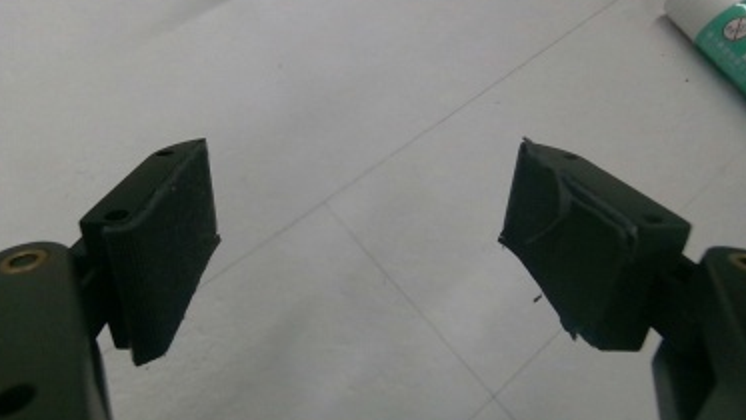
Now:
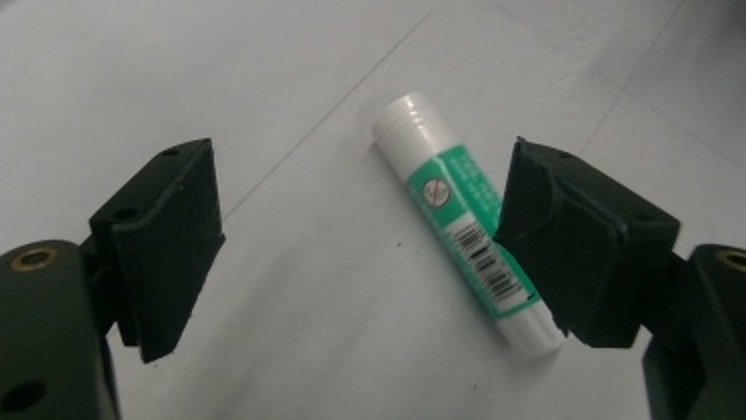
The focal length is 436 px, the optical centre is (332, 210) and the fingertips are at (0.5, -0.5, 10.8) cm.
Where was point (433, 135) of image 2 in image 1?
out of view
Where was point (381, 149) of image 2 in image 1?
[670, 18]
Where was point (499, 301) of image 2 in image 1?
out of view
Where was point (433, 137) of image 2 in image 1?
out of view
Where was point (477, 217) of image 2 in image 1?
out of view
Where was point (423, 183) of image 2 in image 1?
[723, 24]
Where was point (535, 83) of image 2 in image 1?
out of view
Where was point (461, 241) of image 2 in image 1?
out of view
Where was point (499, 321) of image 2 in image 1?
out of view
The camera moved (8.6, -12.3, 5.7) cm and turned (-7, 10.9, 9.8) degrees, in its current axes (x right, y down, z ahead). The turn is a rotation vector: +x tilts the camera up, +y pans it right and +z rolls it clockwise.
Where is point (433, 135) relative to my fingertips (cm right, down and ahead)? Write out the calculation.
Match in image 1: out of view, so can't triangulate
Depth ≈ 15.1 cm
Right of the camera = (x - centre x) · depth / focal length = (433 - 332) · 15.1 / 436 = 3.5 cm
Down from the camera = (y - centre y) · depth / focal length = (135 - 210) · 15.1 / 436 = -2.6 cm
Offset = (right, down, depth) - fingertips = (3.5, -2.6, 15.1) - (0.5, -0.5, 10.8) = (3.0, -2.1, 4.3) cm
Would closing now pinch that exact spot? no
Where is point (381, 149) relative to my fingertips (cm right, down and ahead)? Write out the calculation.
Match in image 1: (670, 18)
Lens distortion: small
Corrected for the turn = (670, 18) rotated by (7, -10.9, -9.8) degrees = (532, -70)
Parallax in y = -70 - 149 = -219 px
Pixels from centre = -70 - 210 = -280 px
Depth = (focal length · move down - pixels from centre · move ahead) / parallax = (436 · (-12.3) - (-280) · 5.7) / (-219) = (-5362.8 - (-1596)) / (-219) = -3766.8 / (-219) = 17.2 cm
Right of the camera = (x - centre x) · depth / focal length = (381 - 332) · 17.2 / 436 = 1.9 cm
Down from the camera = (y - centre y) · depth / focal length = (149 - 210) · 17.2 / 436 = -2.4 cm
Offset = (right, down, depth) - fingertips = (1.9, -2.4, 17.2) - (0.5, -0.5, 10.8) = (1.4, -1.9, 6.4) cm
Would closing now pinch that exact spot? no
